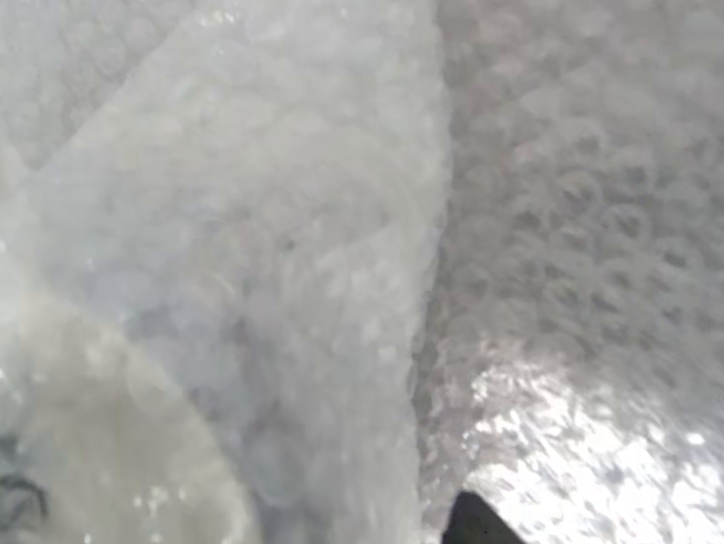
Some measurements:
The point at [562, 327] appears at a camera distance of 17.1 centimeters.
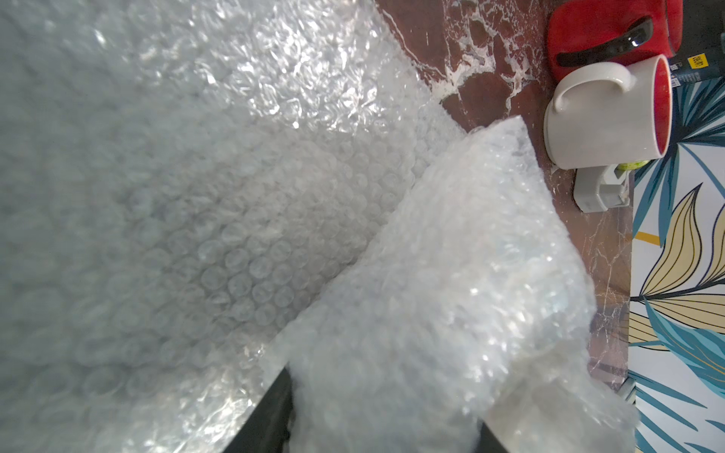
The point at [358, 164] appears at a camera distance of 14.6 centimeters.
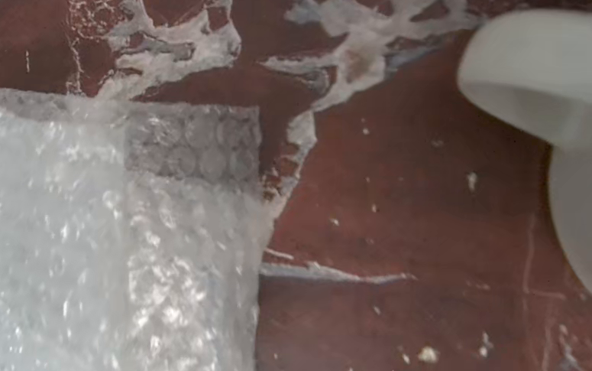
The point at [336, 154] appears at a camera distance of 18.2 centimeters.
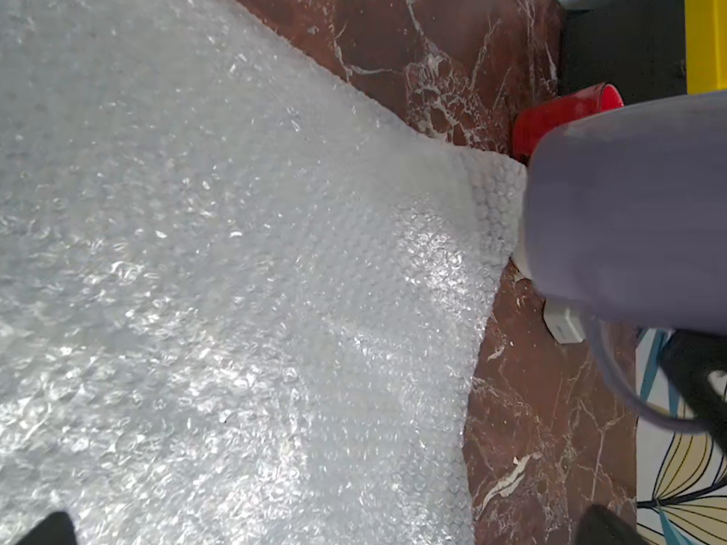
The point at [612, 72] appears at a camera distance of 56.1 centimeters.
